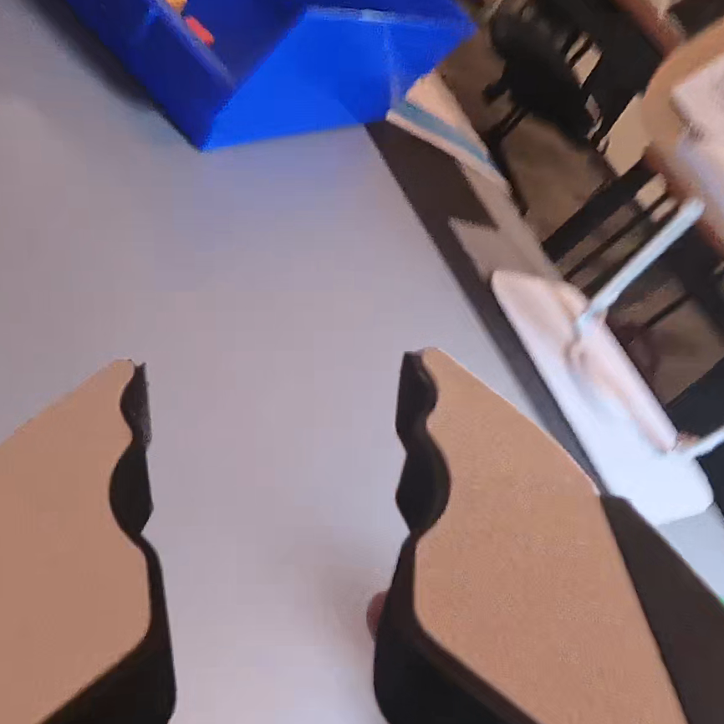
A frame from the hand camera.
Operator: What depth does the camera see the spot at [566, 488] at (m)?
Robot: 0.096 m
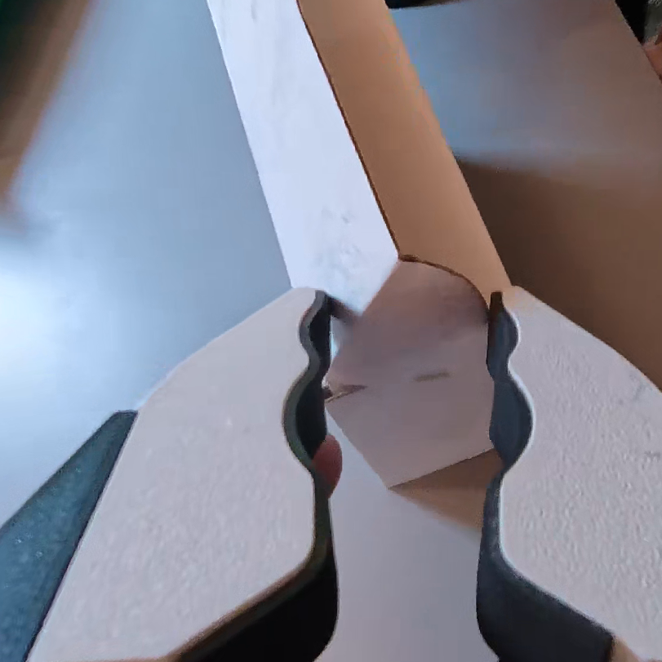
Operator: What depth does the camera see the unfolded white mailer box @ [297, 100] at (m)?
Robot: 0.161 m
